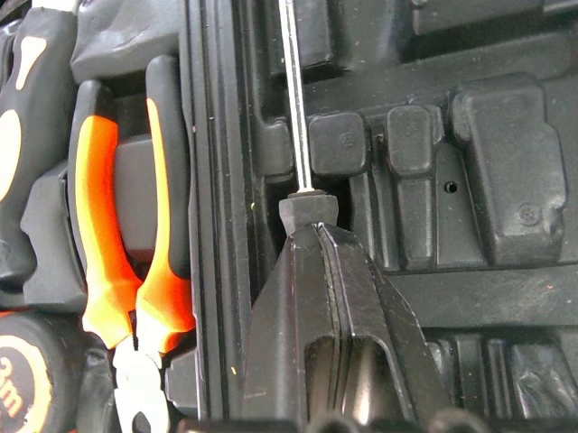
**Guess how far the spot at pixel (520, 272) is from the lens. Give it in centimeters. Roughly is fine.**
10 centimeters from the camera.

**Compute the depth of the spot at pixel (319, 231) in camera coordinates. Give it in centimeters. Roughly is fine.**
I'd estimate 10 centimeters.

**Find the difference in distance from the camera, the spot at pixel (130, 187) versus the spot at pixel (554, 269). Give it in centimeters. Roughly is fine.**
My estimate is 3 centimeters.

